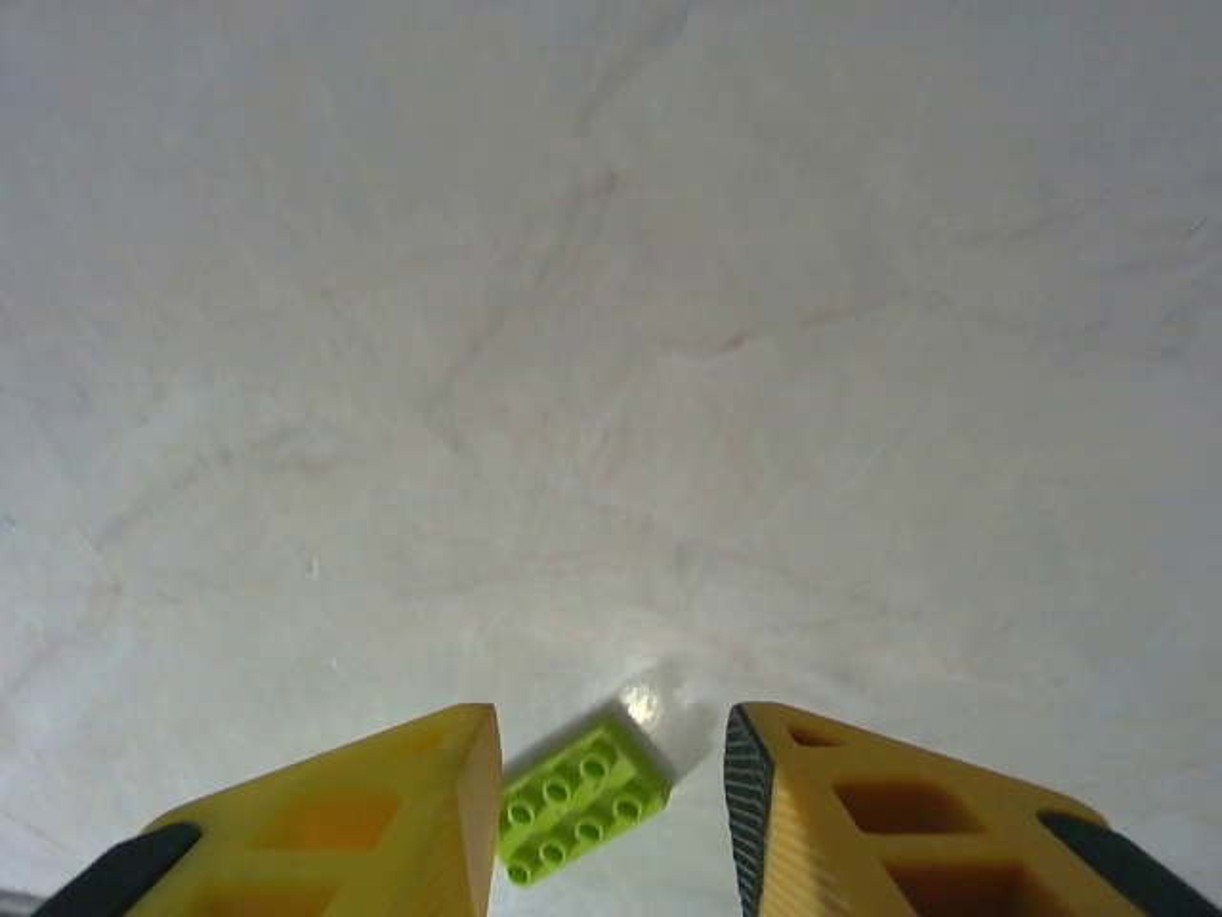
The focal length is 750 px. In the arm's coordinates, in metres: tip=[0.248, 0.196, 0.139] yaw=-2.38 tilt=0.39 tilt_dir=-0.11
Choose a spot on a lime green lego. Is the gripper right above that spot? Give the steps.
Lime green lego: pixel (600, 784)
Spot straight below the gripper: (726, 516)
Gap right in the image ≈ -0.038 m
Gap up in the image ≈ -0.086 m
Image right, in the arm's axes = (cos(yaw), sin(yaw)) = (cos(-2.38), sin(-2.38)) = (-0.724, -0.690)
Image up, in the arm's axes = (-sin(yaw), cos(yaw)) = (0.690, -0.724)
Move = gap right × image right + gap up × image up = -0.038 × (-0.724, -0.690) + (-0.086) × (0.690, -0.724) = (-0.032, 0.088) m
Goal = tip + move = (0.248, 0.196) + (-0.032, 0.088) = (0.216, 0.284) m
Distance to move = √((-0.032)² + 0.088²) = 0.094 m
Lined up (within 0.02 m)? 0.094 ≥ 0.02, so no
